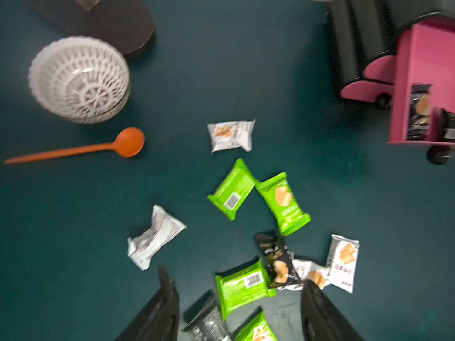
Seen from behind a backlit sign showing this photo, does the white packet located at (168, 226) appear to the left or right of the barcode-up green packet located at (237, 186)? right
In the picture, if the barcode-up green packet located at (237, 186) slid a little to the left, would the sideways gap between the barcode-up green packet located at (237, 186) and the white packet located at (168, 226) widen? no
